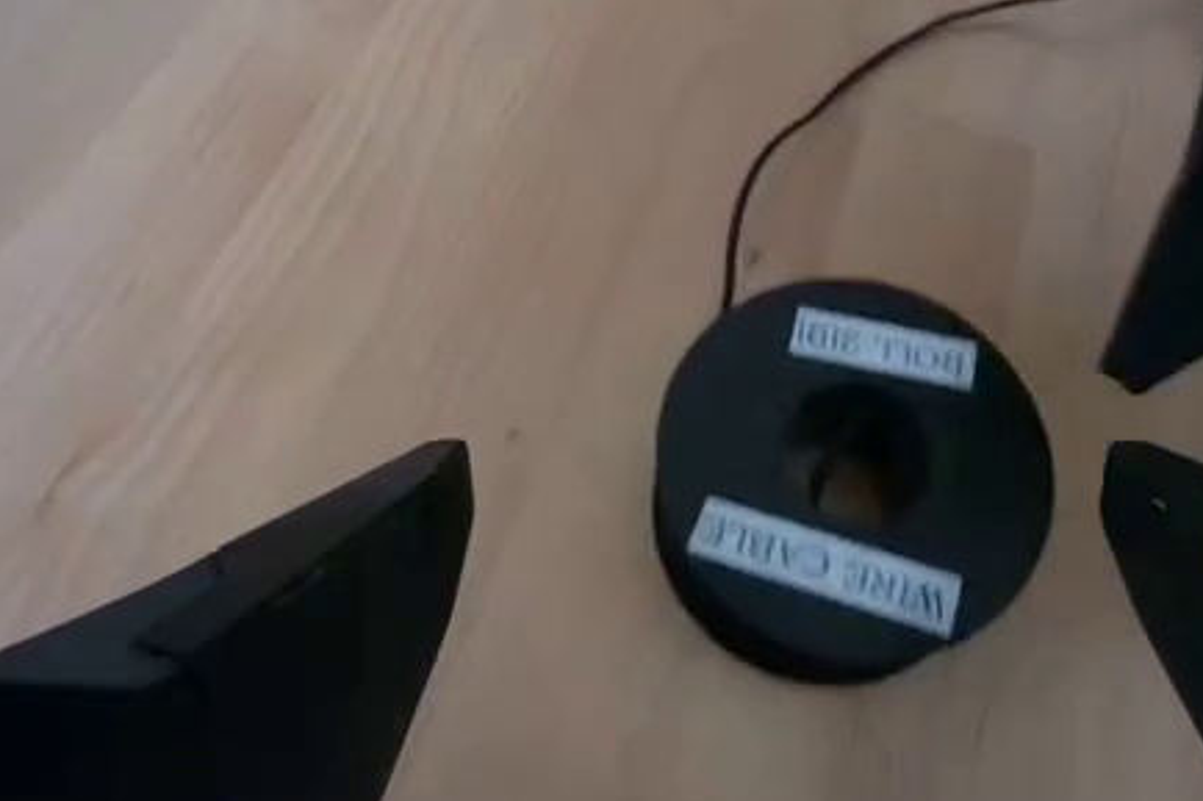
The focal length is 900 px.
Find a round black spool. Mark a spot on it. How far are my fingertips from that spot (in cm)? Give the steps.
Where the fingertips would meet: pixel (793, 483), depth ≈ 11.0 cm
Round black spool: pixel (929, 489), depth ≈ 14.4 cm
Forward = object depth - fingertip depth = 14.4 - 11.0 = 3.4 cm
Right of the fingertips ≈ 2.5 cm
Down from the fingertips ≈ 0.7 cm
Distance = √(forward² + right² + down²) = √(3.4² + 2.5² + 0.7²) = 4.3 cm
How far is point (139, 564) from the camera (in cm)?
16.3
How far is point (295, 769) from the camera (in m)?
0.07
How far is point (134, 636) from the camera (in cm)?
6.1
